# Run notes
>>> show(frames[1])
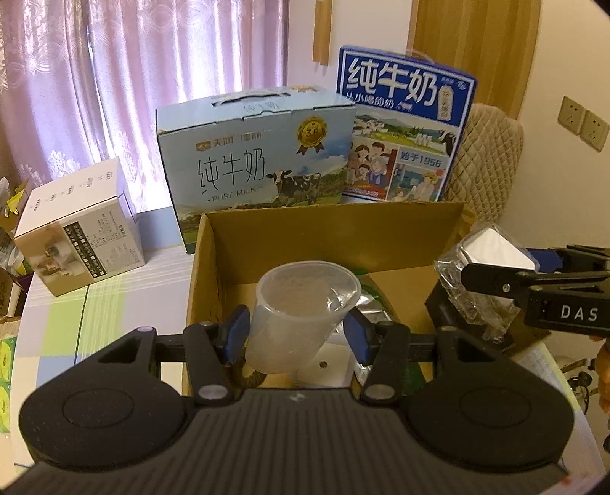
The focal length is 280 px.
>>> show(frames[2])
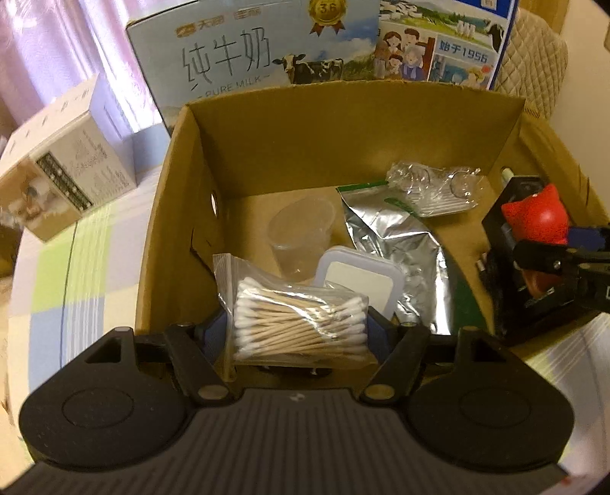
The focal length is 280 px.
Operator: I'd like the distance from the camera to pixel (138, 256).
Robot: About 10.7 inches.
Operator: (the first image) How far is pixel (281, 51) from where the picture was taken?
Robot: The camera is 40.0 inches from pixel (281, 51).
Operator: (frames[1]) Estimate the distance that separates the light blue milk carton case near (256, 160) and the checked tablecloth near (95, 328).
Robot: That's roughly 12.6 inches.
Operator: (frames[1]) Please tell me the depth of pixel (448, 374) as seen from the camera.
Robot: Close to 2.4 inches.
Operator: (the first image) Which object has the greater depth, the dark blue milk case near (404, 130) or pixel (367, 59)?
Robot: The dark blue milk case near (404, 130) sits farther back.
